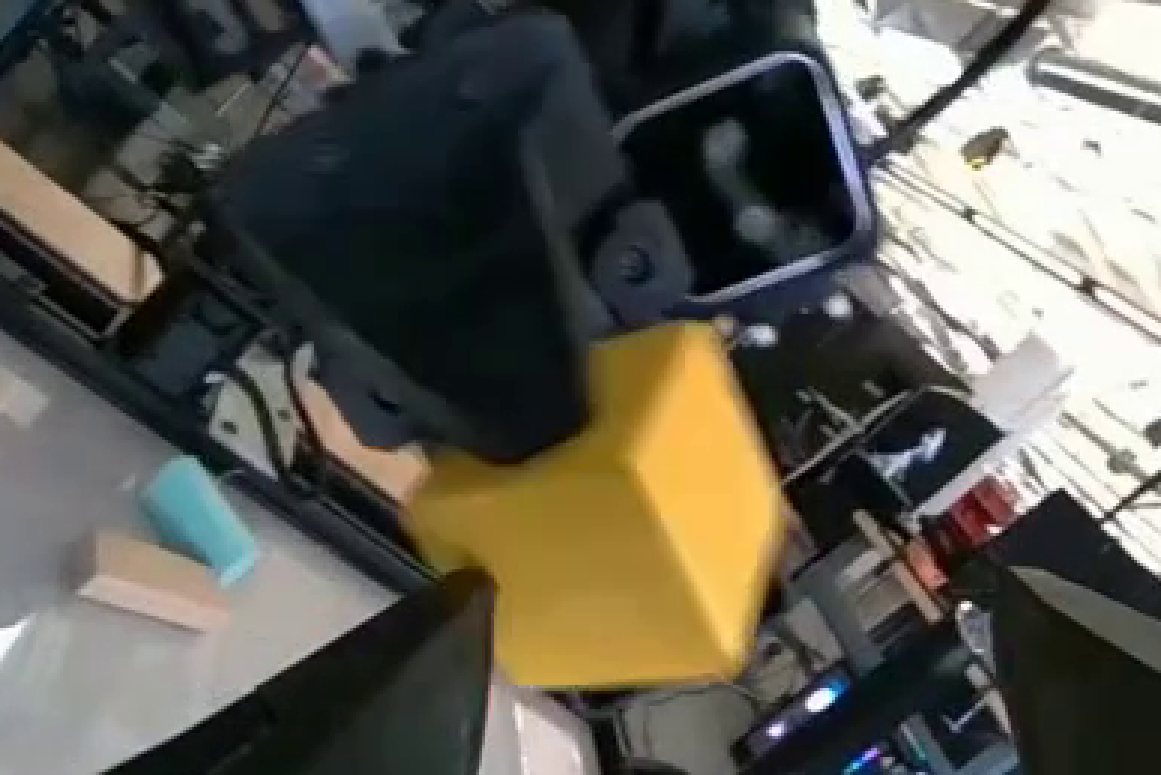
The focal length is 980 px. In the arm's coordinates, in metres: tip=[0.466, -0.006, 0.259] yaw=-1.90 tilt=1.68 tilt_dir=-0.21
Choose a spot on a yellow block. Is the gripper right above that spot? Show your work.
Yellow block: at (620, 531)
Spot straight below the gripper: (727, 618)
Offset right in the picture ≈ -0.016 m
Offset up in the picture ≈ -0.005 m, ignoring height (the point only appears above the landing spot because of the viewpoint)
Picture right, in the arm's axes = (cos(yaw), sin(yaw)) = (cos(-1.90), sin(-1.90)) = (-0.323, -0.946)
Picture up, in the arm's axes = (-sin(yaw), cos(yaw)) = (0.946, -0.323)
Move = offset right × picture right + offset up × picture up = -0.016 × (-0.323, -0.946) + (-0.005) × (0.946, -0.323) = (0.000, 0.017) m
New position = tip + move = (0.466, -0.006) + (0.000, 0.017) = (0.466, 0.011) m
Distance to move = √(0.000² + 0.017²) = 0.017 m
Lined up (within 0.02 m)? 0.017 < 0.02, so yes
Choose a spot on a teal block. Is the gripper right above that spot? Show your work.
Teal block: at (195, 519)
Spot straight below the gripper: (727, 618)
Offset right in the picture ≈ -0.091 m
Offset up in the picture ≈ 0.338 m
Picture right, in the arm's axes = (cos(yaw), sin(yaw)) = (cos(-1.90), sin(-1.90)) = (-0.323, -0.946)
Picture up, in the arm's axes = (-sin(yaw), cos(yaw)) = (0.946, -0.323)
Move = offset right × picture right + offset up × picture up = -0.091 × (-0.323, -0.946) + 0.338 × (0.946, -0.323) = (0.349, -0.023) m
New position = tip + move = (0.466, -0.006) + (0.349, -0.023) = (0.815, -0.029) m
Distance to move = √(0.349² + (-0.023)²) = 0.350 m
Lined up (within 0.02 m)? 0.350 ≥ 0.02, so no
